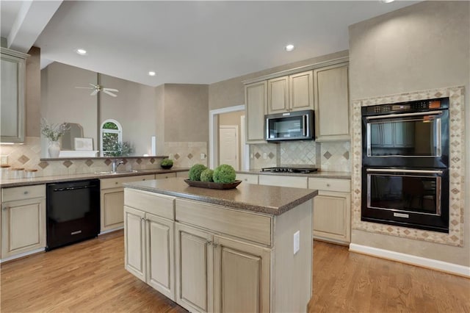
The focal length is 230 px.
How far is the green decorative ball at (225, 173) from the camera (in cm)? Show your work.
Edge pixels: (212, 174), (236, 174)
True size ≈ 17.6 cm
Size in the image = 236 - 212 = 24 px
Distance from the camera = focal length * true size / size in the image = 230 * 17.6 / 24 = 168.7 cm
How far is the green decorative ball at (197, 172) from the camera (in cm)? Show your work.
Edge pixels: (201, 164), (191, 180)
True size ≈ 15.7 cm
Size in the image = sqrt((201 - 191)^2 + (180 - 164)^2) = 19 px
Distance from the camera = focal length * true size / size in the image = 230 * 15.7 / 19 = 190.1 cm
